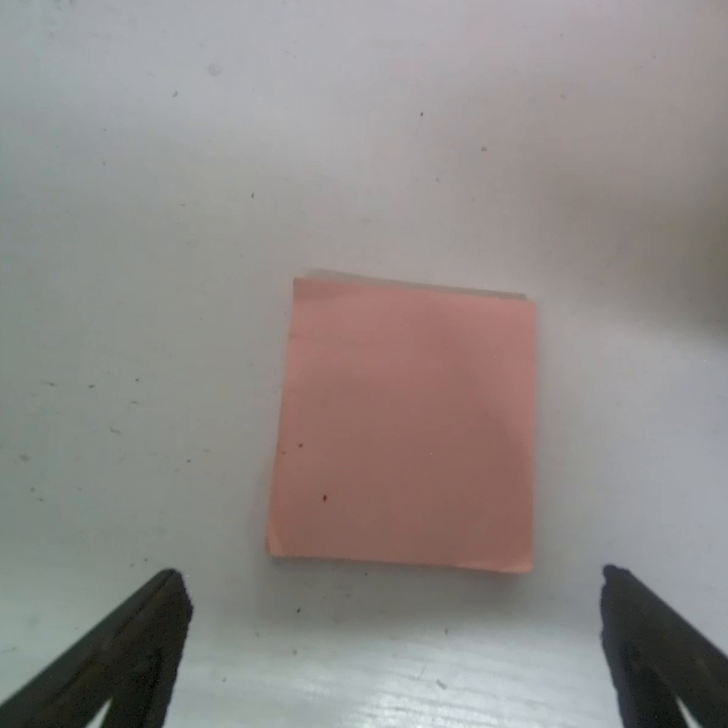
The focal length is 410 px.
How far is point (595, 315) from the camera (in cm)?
13.2
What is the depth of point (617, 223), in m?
0.136
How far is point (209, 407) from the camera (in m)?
0.123
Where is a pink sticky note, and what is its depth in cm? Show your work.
Position in the image: (407, 407)
Edges: (280, 416), (533, 433)
Apparent size = √((533 − 280)² + (433 − 416)²) = 254 px
Real size ≈ 7.6 cm
Distance from the camera = focal length × real size / apparent size = 410 × 7.6 / 254 = 12.3 cm
